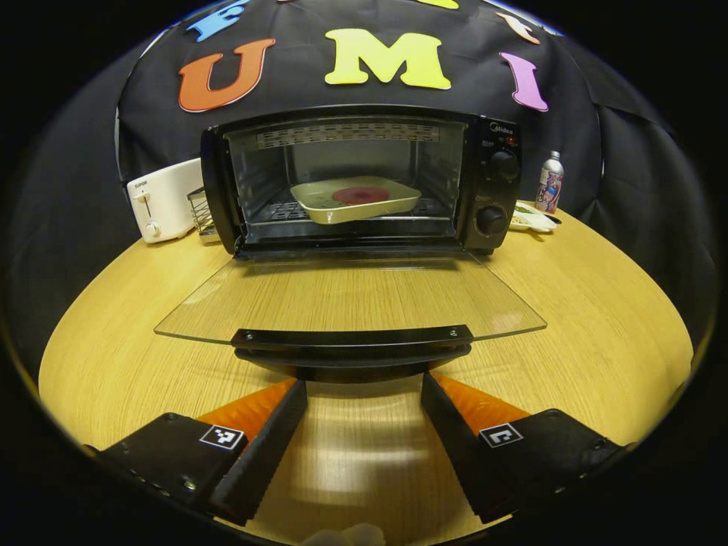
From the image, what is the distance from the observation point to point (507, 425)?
0.064 m

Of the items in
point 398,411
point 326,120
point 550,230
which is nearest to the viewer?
point 398,411

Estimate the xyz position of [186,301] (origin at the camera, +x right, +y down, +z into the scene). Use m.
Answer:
(-0.198, 0.034, 0.215)

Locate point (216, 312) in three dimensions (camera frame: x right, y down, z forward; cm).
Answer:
(-14.5, 4.2, 20.4)

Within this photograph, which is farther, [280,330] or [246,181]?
[246,181]

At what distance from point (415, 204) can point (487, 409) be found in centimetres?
23.7

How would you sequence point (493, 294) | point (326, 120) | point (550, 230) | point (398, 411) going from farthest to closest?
point (550, 230) > point (493, 294) > point (326, 120) > point (398, 411)

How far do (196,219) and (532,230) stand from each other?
1.845 feet

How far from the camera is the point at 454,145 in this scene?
199 millimetres

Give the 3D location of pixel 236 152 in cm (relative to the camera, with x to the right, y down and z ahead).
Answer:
(-13.4, -14.5, 20.1)

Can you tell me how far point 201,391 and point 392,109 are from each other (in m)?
0.305

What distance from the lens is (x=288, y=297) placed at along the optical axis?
0.222 meters

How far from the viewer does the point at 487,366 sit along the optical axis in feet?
0.483

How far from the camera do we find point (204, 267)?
272mm

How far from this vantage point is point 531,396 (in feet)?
0.387

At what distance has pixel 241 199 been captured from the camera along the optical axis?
23.4 cm

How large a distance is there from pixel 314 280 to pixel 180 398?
18.3cm

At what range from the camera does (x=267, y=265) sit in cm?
27.1

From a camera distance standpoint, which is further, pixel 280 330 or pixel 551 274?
pixel 551 274

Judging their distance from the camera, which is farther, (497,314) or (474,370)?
(497,314)

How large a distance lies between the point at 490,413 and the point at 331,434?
0.091 m

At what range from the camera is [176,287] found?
0.236 m

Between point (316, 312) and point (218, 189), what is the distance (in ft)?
0.584
